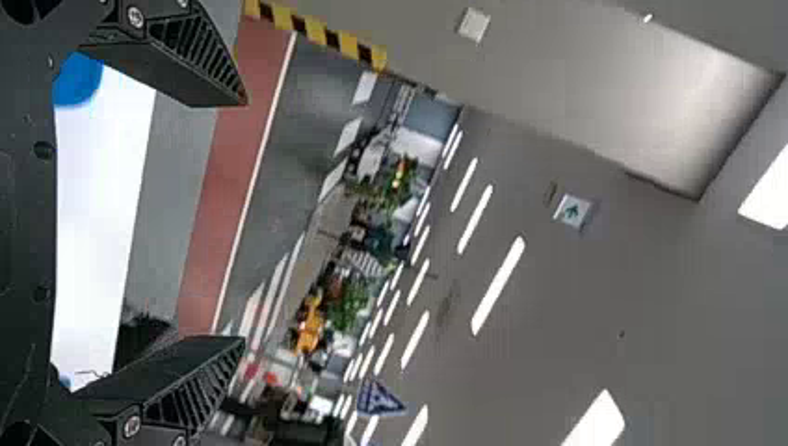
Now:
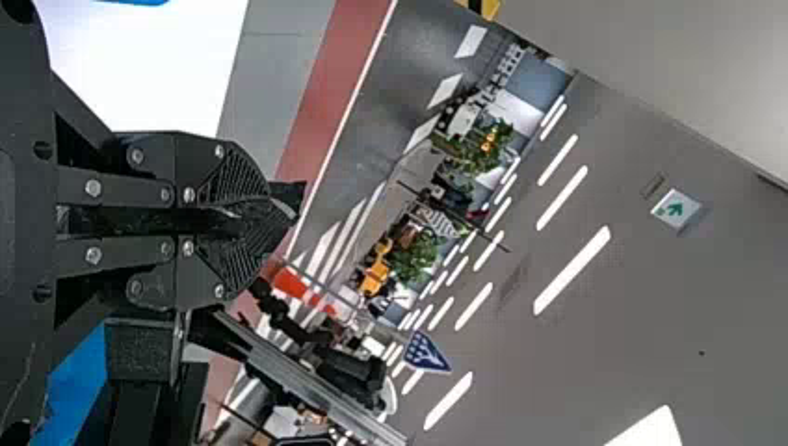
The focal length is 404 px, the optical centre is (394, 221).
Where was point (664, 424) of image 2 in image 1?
[608, 409]
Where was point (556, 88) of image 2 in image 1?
[449, 118]
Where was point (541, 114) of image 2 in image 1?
[441, 144]
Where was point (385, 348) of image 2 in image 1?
[334, 403]
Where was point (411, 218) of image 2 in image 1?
[337, 264]
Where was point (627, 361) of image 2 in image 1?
[564, 358]
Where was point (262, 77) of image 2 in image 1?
[161, 148]
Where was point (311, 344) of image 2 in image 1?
[258, 418]
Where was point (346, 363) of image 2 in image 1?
[299, 430]
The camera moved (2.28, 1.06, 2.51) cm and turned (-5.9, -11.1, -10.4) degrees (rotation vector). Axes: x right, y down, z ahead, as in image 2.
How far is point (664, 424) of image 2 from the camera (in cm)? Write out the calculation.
Match in image 1: (608, 409)
Lens distortion: small
Without the rotation = (608, 409) rotated by (5.9, 11.1, 10.4) degrees = (667, 425)
Disparity in x = 667 − 664 = 3 px, too small to triangulate
Estimated depth ≈ 209.1 cm
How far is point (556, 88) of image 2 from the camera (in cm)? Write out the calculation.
Match in image 1: (449, 118)
Lens distortion: small
Without the rotation = (449, 118) rotated by (5.9, 11.1, 10.4) degrees = (558, 86)
Disparity in x = 558 − 556 = 2 px, too small to triangulate
Estimated depth ≈ 1252.1 cm
